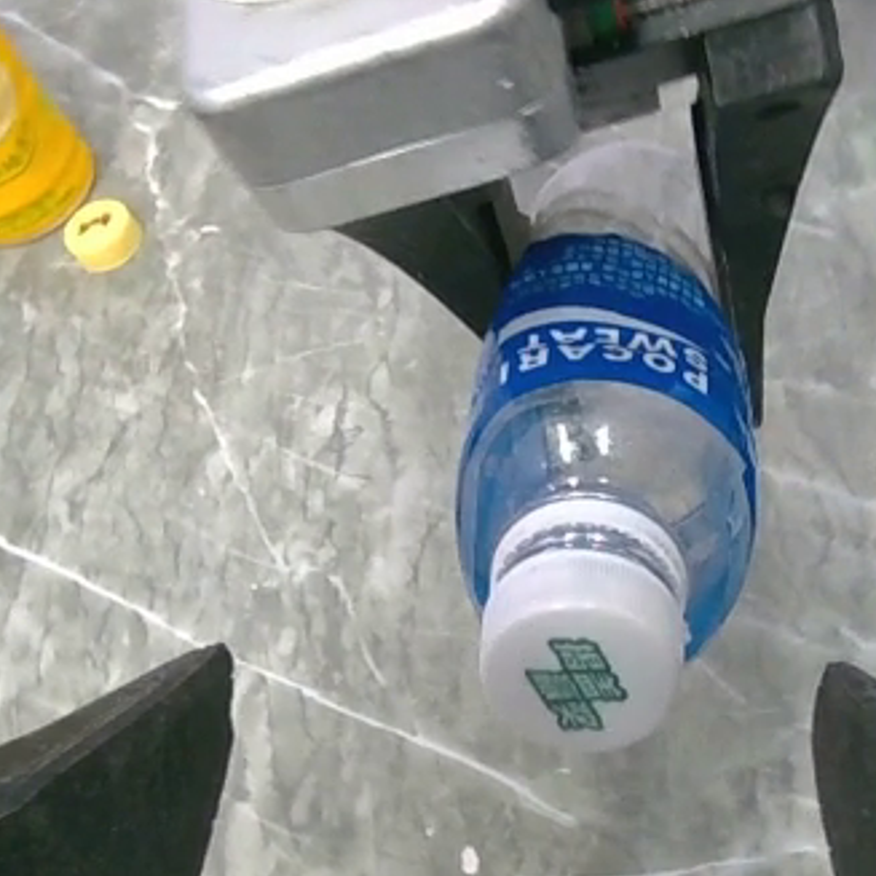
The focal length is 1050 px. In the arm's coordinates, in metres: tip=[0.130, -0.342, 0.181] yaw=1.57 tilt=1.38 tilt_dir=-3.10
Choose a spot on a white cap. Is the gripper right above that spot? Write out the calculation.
White cap: at (582, 641)
Going straight down, the gripper lands at: (522, 685)
Gap right in the picture ≈ 0.009 m
Gap up in the picture ≈ 0.003 m
Picture right, in the arm's axes = (cos(yaw), sin(yaw)) = (cos(1.57), sin(1.57)) = (0.001, 1.000)
Picture up, in the arm's axes = (-sin(yaw), cos(yaw)) = (-1.000, 0.001)
Move = gap right × picture right + gap up × picture up = 0.009 × (0.001, 1.000) + 0.003 × (-1.000, 0.001) = (-0.003, 0.009) m
Target = tip + move = (0.130, -0.342) + (-0.003, 0.009) = (0.127, -0.333) m
Distance to move = √((-0.003)² + 0.009²) = 0.009 m
Lined up (within 0.02 m)? 0.009 < 0.02, so yes
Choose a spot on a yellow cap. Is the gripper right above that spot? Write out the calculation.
Yellow cap: at (100, 234)
Going straight down, the gripper lands at: (522, 685)
Gap right in the picture ≈ -0.225 m
Gap up in the picture ≈ 0.272 m
Picture right, in the arm's axes = (cos(yaw), sin(yaw)) = (cos(1.57), sin(1.57)) = (0.001, 1.000)
Picture up, in the arm's axes = (-sin(yaw), cos(yaw)) = (-1.000, 0.001)
Move = gap right × picture right + gap up × picture up = -0.225 × (0.001, 1.000) + 0.272 × (-1.000, 0.001) = (-0.272, -0.225) m
Target = tip + move = (0.130, -0.342) + (-0.272, -0.225) = (-0.142, -0.567) m
Distance to move = √((-0.272)² + (-0.225)²) = 0.353 m
Lined up (within 0.02 m)? 0.353 ≥ 0.02, so no
